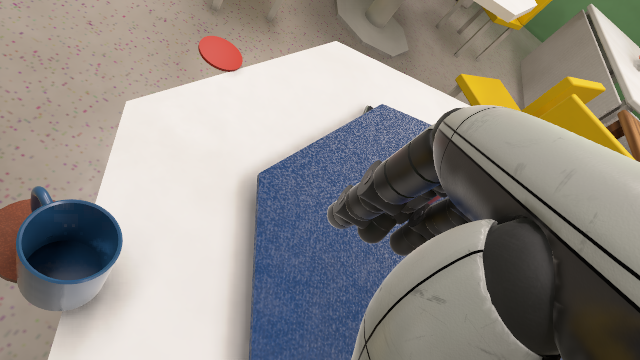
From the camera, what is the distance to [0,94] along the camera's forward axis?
131.7 cm

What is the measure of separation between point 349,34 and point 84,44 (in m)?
1.596

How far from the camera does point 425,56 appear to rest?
311.7cm

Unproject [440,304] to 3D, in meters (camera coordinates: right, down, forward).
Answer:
(0.028, 0.029, 0.099)

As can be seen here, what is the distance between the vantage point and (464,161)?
0.134m

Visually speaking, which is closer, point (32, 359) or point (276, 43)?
point (32, 359)

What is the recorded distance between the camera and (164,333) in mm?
509

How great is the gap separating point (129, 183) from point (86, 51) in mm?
1251

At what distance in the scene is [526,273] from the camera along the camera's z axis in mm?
91

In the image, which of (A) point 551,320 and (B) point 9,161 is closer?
(A) point 551,320

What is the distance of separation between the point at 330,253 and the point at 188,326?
0.777 feet

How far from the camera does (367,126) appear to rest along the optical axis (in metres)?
0.898

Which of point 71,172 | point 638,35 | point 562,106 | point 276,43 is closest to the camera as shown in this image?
point 71,172

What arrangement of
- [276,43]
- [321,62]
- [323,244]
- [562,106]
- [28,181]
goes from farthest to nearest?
1. [276,43]
2. [562,106]
3. [28,181]
4. [321,62]
5. [323,244]

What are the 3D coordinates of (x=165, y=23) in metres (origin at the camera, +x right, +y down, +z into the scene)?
(-0.684, -0.692, 1.867)

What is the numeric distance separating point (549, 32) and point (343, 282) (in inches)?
213.32

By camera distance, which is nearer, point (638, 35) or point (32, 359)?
point (32, 359)

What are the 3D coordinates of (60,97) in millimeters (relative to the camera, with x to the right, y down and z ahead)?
(-872, -277, 1418)

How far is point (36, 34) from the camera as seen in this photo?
1.496 meters

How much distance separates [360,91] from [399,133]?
5.99 inches

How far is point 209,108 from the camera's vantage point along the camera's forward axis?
2.415 ft

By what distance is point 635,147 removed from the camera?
6.917ft

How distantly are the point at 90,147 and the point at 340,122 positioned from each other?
36.37 inches
